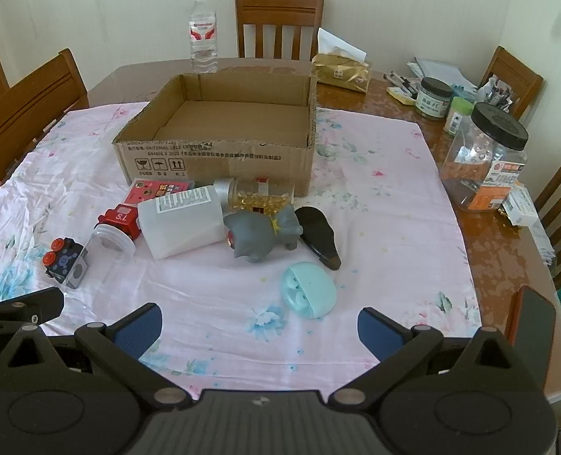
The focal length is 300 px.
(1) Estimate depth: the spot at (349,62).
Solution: 596 mm
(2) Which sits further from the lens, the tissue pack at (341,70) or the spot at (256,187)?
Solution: the tissue pack at (341,70)
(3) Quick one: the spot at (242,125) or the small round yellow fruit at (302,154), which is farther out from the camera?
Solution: no small round yellow fruit visible
